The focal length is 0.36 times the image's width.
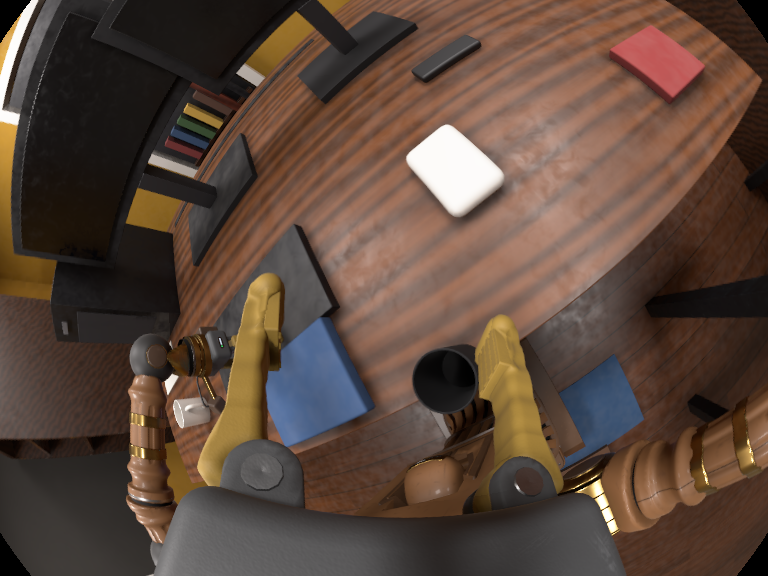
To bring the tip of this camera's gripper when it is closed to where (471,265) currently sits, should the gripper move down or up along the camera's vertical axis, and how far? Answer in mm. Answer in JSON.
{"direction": "up", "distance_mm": 44}

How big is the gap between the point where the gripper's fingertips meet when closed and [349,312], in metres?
0.287

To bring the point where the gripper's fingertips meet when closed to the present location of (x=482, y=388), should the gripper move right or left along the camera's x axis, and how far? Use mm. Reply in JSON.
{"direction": "right", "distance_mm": 41}

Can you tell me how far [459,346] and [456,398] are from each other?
0.192 ft

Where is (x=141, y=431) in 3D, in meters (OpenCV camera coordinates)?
(-0.306, 0.181, 0.215)

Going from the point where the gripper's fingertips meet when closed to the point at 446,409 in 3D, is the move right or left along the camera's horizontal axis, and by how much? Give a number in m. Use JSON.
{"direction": "right", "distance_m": 0.060}

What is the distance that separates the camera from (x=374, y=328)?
0.392 meters

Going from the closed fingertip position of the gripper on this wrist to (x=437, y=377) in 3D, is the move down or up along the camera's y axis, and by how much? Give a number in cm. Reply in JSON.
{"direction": "down", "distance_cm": 9.1}

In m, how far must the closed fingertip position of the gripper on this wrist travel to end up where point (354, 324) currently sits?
0.281

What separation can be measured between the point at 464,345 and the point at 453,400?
65mm

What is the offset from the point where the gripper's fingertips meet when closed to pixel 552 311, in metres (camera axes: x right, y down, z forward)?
(0.195, 0.012, 0.144)

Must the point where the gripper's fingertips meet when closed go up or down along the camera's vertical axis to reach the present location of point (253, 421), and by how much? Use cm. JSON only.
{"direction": "down", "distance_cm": 1.8}

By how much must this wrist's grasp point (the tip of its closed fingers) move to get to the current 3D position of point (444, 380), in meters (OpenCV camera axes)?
(0.073, 0.098, 0.184)

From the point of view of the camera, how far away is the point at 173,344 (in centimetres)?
80.8

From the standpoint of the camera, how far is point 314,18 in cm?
35.9

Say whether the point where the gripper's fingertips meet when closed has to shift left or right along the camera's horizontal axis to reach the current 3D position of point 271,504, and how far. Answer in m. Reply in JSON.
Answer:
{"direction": "left", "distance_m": 0.020}

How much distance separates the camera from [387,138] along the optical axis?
1.356ft

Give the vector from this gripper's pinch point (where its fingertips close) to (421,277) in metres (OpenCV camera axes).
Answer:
(0.048, -0.029, 0.229)

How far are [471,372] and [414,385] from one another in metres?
0.091

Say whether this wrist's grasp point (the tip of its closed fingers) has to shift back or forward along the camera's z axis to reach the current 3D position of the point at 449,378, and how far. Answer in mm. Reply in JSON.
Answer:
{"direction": "forward", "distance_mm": 188}
